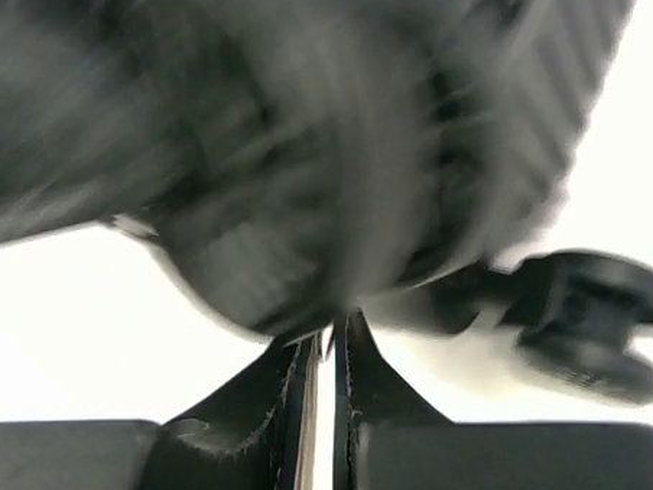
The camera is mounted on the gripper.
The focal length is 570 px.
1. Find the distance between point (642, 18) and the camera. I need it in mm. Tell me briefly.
The z-distance from the camera to point (642, 18) is 271mm.
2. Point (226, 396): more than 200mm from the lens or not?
No.
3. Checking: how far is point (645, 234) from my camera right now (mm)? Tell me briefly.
Seen from the camera, point (645, 234) lies at a depth of 233mm.
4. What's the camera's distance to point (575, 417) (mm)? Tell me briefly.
Measured from the camera, point (575, 417) is 220mm away.
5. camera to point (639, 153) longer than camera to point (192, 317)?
No.
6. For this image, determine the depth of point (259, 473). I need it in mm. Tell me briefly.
From the viewpoint of this photo, point (259, 473) is 47mm away.
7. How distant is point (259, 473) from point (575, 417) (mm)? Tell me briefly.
A straight line from point (575, 417) to point (259, 473) would be 206mm long.
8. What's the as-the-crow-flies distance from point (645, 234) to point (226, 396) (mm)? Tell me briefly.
Point (645, 234) and point (226, 396) sit about 207mm from each other.
